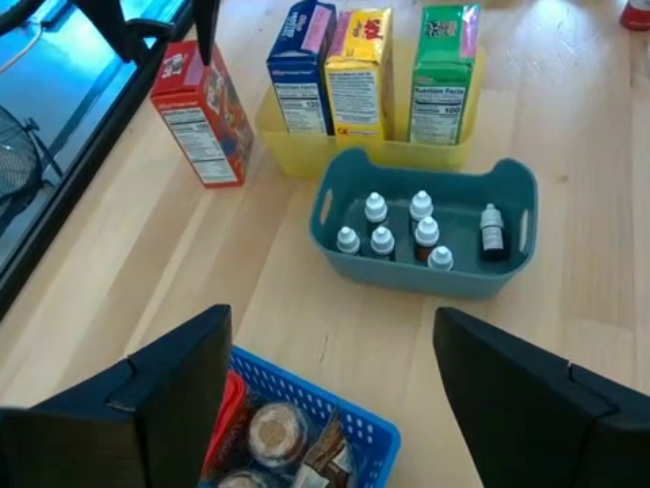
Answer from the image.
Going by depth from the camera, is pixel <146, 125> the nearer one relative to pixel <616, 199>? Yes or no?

no

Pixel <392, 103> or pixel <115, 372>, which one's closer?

Pixel <115, 372>.

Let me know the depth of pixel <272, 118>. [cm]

39.6 cm or so.

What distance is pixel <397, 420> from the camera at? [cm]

Roughly 31.0 cm from the viewpoint.

